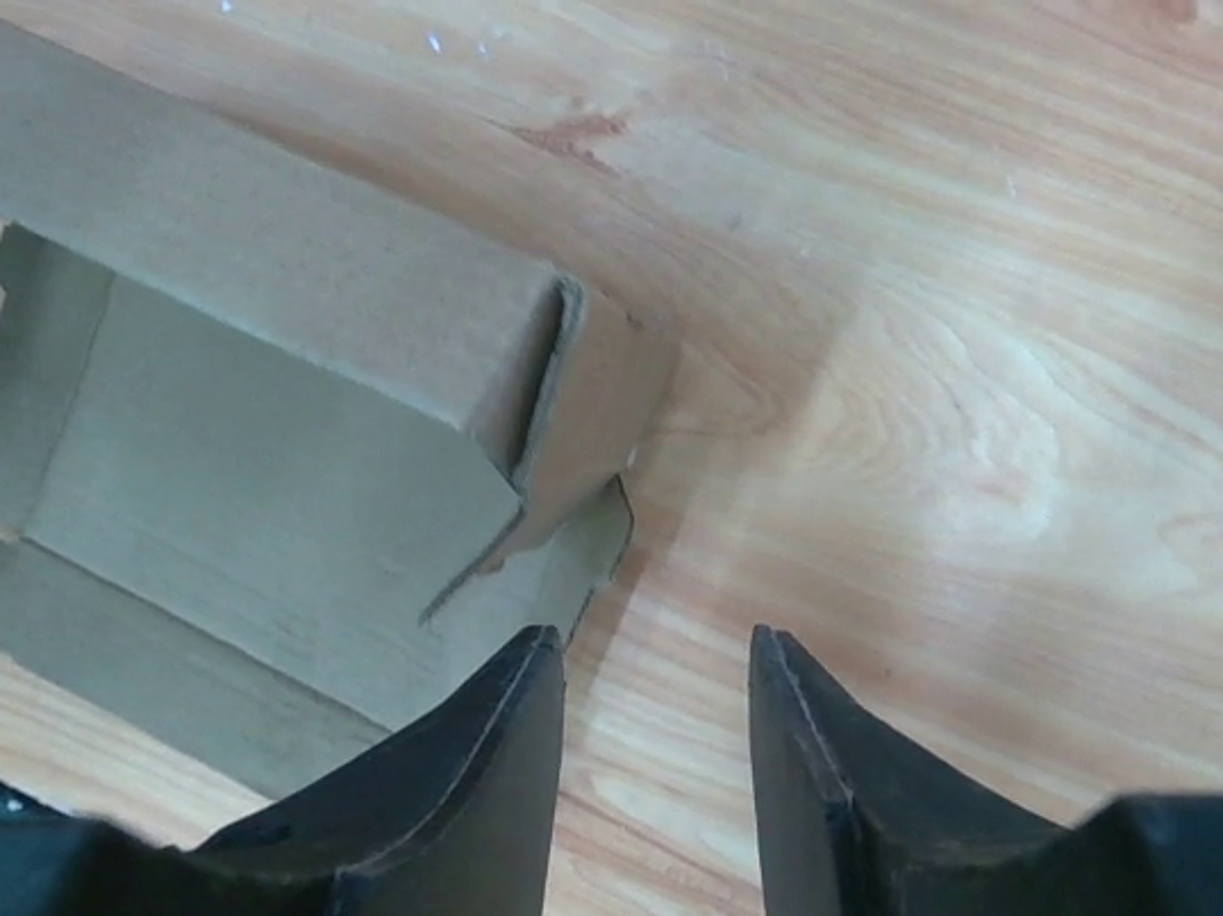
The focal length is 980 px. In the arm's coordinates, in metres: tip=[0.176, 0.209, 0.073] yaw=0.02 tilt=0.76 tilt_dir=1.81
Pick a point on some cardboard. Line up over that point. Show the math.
Cardboard: at (312, 407)
Going straight down, the gripper lands at: (687, 584)
Error right in the picture ≈ -0.082 m
Error up in the picture ≈ 0.039 m
Picture right, in the arm's axes = (cos(yaw), sin(yaw)) = (cos(0.02), sin(0.02)) = (1.000, 0.020)
Picture up, in the arm's axes = (-sin(yaw), cos(yaw)) = (-0.020, 1.000)
Move = error right · picture right + error up · picture up = -0.082 · (1.000, 0.020) + 0.039 · (-0.020, 1.000) = (-0.083, 0.037) m
Target = tip + move = (0.176, 0.209) + (-0.083, 0.037) = (0.093, 0.246) m
Length of the move = √((-0.083)² + 0.037²) = 0.091 m
Lined up already (within 0.02 m)? 0.091 ≥ 0.02, so no
